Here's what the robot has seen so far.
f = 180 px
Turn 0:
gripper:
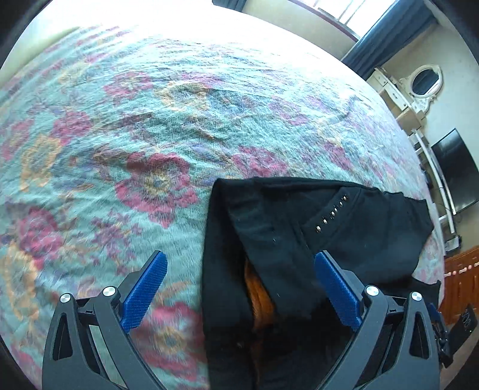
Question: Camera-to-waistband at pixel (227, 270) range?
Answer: 14.1 cm.

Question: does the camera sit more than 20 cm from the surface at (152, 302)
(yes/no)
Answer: No.

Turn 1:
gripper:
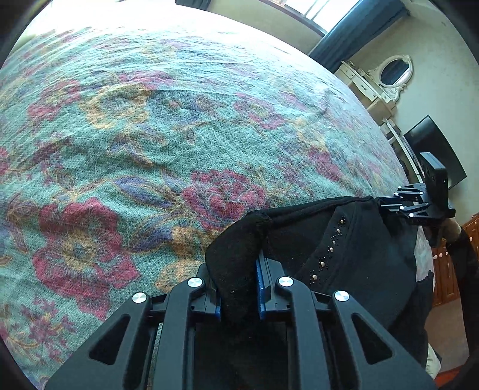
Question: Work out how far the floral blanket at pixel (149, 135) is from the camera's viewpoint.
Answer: 13.3 cm.

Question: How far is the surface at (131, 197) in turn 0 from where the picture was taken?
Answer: 13.9 cm.

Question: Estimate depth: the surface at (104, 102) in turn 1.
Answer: 12.5 cm.

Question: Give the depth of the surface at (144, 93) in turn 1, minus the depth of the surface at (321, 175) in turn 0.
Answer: -8.3 cm.

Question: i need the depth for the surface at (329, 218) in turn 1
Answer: 16.6 cm.

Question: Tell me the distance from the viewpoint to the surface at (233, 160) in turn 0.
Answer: 19.2 cm.

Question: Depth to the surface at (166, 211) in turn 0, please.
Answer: 14.6 cm.

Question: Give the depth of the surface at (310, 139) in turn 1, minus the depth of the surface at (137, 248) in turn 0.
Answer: 12.5 cm.

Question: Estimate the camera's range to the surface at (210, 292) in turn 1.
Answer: 7.7 cm.

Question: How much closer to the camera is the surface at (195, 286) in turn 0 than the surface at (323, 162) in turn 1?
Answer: 10.6 cm.

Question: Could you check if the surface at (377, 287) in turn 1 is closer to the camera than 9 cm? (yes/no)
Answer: No.

